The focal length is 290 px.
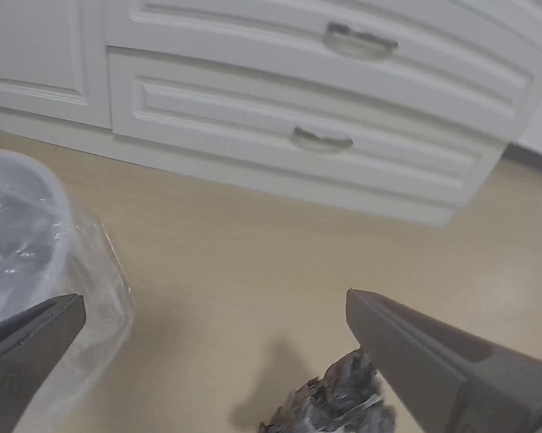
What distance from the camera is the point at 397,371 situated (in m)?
0.081

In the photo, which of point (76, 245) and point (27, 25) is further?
point (27, 25)

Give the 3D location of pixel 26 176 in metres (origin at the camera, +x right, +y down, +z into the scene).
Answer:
(-0.206, -0.025, 0.186)

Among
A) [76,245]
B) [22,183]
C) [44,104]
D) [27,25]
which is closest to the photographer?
[76,245]

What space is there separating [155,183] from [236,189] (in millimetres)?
170

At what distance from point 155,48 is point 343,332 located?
53.4cm

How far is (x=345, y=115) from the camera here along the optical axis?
473 mm

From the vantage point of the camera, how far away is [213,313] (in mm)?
414

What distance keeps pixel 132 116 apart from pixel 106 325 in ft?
1.333

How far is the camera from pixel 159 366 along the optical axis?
34.0 centimetres

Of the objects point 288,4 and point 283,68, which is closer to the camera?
point 288,4

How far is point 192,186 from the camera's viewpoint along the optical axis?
1.887 feet

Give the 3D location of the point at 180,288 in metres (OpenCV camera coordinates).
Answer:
(-0.132, 0.113, 0.422)

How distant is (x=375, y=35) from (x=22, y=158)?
1.534 feet

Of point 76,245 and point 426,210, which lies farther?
point 426,210

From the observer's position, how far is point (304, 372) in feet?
1.291

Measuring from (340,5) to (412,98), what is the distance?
192 mm

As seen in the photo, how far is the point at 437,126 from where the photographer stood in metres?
0.483

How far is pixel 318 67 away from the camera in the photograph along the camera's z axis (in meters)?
0.399

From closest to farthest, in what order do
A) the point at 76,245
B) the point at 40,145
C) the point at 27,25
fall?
the point at 76,245 → the point at 27,25 → the point at 40,145

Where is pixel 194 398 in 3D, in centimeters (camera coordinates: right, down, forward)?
(-8.4, 23.0, 32.8)

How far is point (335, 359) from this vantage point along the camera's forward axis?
418 millimetres

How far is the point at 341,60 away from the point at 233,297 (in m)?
0.393
